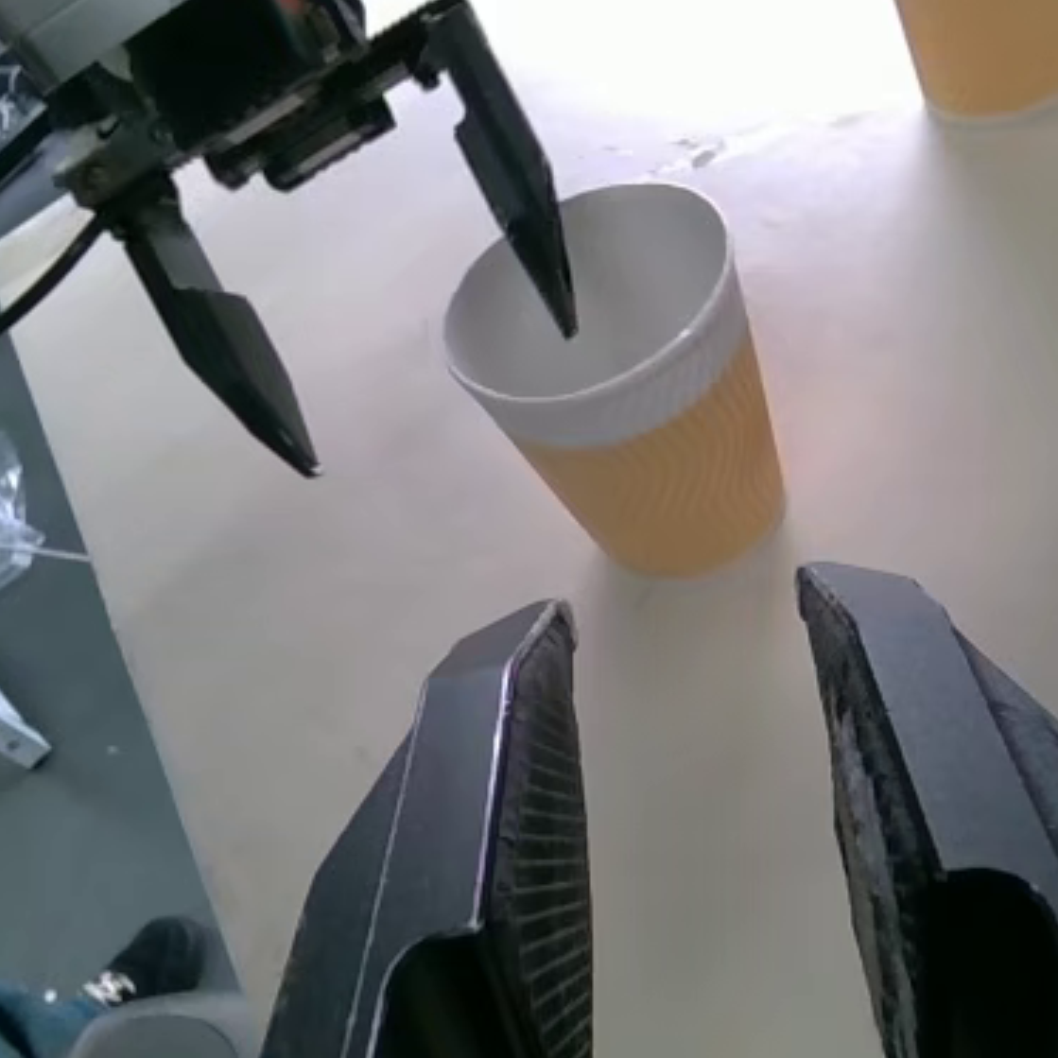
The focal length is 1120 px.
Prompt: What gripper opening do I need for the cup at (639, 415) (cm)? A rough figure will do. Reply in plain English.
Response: Maybe 7 centimetres.

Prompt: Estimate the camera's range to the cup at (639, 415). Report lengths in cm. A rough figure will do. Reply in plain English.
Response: Roughly 25 centimetres from the viewpoint.

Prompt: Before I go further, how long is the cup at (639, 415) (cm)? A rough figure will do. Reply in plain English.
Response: My estimate is 10 centimetres.

